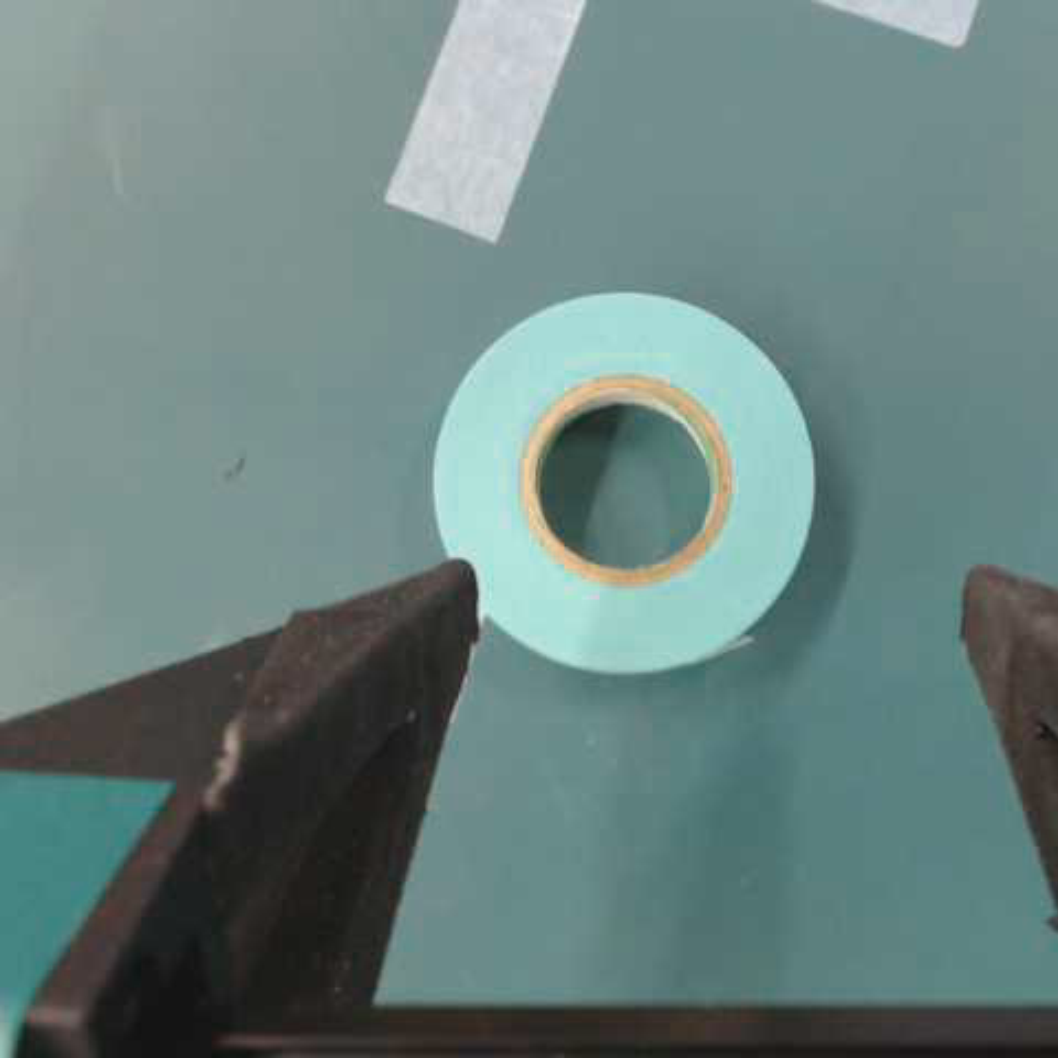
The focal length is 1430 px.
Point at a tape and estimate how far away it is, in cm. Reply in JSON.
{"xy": [657, 353], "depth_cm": 20.5}
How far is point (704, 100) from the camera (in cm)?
22.0
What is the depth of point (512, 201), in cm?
21.7
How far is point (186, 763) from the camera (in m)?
0.092
